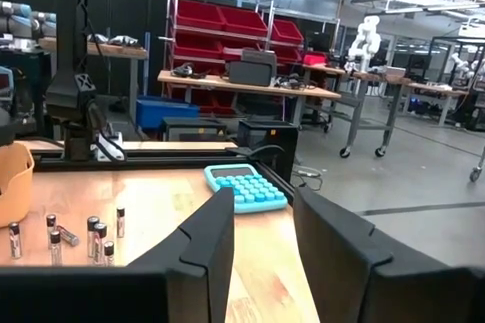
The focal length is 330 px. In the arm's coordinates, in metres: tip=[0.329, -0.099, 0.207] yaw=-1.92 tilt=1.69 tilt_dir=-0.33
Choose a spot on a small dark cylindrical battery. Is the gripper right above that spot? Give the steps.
Small dark cylindrical battery: at (15, 232)
Spot straight below the gripper: below the picture
Error right in the picture ≈ -0.242 m
Error up in the picture ≈ 0.225 m
Picture right, in the arm's axes = (cos(yaw), sin(yaw)) = (cos(-1.92), sin(-1.92)) = (-0.342, -0.940)
Picture up, in the arm's axes = (-sin(yaw), cos(yaw)) = (0.940, -0.342)
Move = error right · picture right + error up · picture up = -0.242 · (-0.342, -0.940) + 0.225 · (0.940, -0.342) = (0.294, 0.151) m
Goal = tip + move = (0.329, -0.099) + (0.294, 0.151) = (0.623, 0.052) m
Distance to move = √(0.294² + 0.151²) = 0.331 m
Lined up (within 0.02 m)? 0.331 ≥ 0.02, so no
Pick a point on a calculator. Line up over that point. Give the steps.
Calculator: at (259, 197)
Spot straight below the gripper: below the picture
Error right in the picture ≈ 0.048 m
Error up in the picture ≈ 0.400 m
Picture right, in the arm's axes = (cos(yaw), sin(yaw)) = (cos(-1.92), sin(-1.92)) = (-0.342, -0.940)
Picture up, in the arm's axes = (-sin(yaw), cos(yaw)) = (0.940, -0.342)
Move = error right · picture right + error up · picture up = 0.048 · (-0.342, -0.940) + 0.400 · (0.940, -0.342) = (0.360, -0.182) m
Goal = tip + move = (0.329, -0.099) + (0.360, -0.182) = (0.689, -0.281) m
Distance to move = √(0.360² + (-0.182)²) = 0.403 m
Already lined up (within 0.02 m)? 0.403 ≥ 0.02, so no
